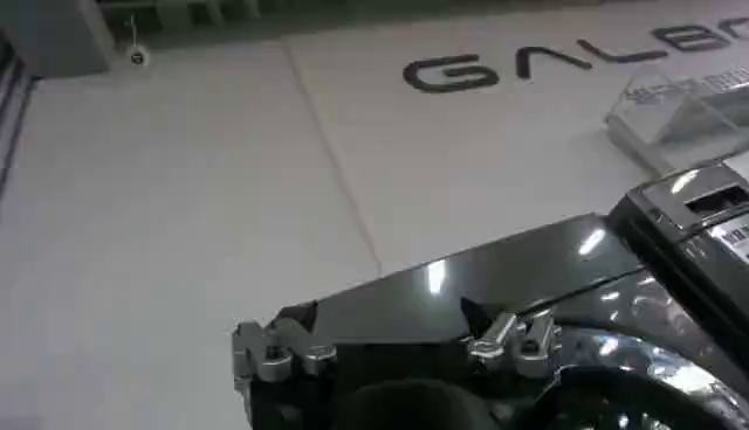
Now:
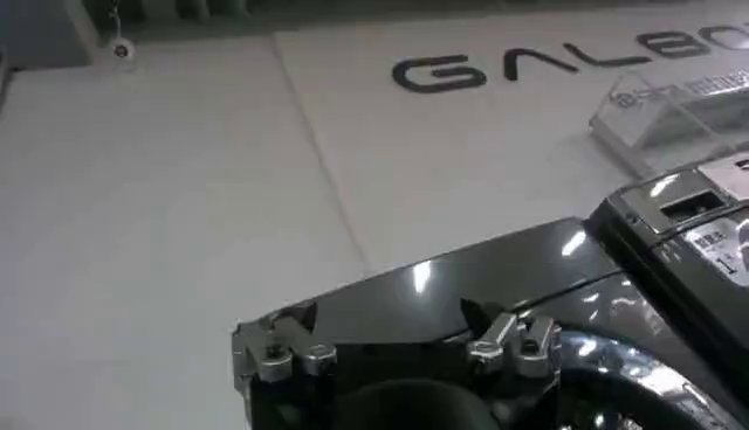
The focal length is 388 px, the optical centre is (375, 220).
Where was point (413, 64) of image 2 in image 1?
[424, 65]
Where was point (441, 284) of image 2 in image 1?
[453, 283]
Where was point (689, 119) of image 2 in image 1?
[710, 114]
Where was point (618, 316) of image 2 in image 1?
[641, 314]
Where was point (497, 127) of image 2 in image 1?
[511, 126]
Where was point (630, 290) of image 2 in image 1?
[654, 288]
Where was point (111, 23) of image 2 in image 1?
[128, 33]
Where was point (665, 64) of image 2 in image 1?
[683, 59]
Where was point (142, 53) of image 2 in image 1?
[157, 59]
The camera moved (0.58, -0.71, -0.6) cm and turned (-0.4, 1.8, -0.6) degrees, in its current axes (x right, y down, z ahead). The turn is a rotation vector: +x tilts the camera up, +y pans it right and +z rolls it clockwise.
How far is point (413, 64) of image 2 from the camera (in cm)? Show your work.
Match in image 1: (424, 65)
Lens distortion: small
Corrected for the turn = (424, 65) rotated by (0.4, -1.8, 0.6) degrees = (413, 63)
Shift in y = 63 - 64 = -1 px, too small to triangulate
Estimated depth ≈ 251.7 cm
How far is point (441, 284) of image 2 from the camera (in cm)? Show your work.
Match in image 1: (453, 283)
Lens distortion: small
Corrected for the turn = (453, 283) rotated by (0.4, -1.8, 0.6) degrees = (440, 281)
Shift in y = 281 - 284 = -3 px, too small to triangulate
Estimated depth ≈ 62.3 cm
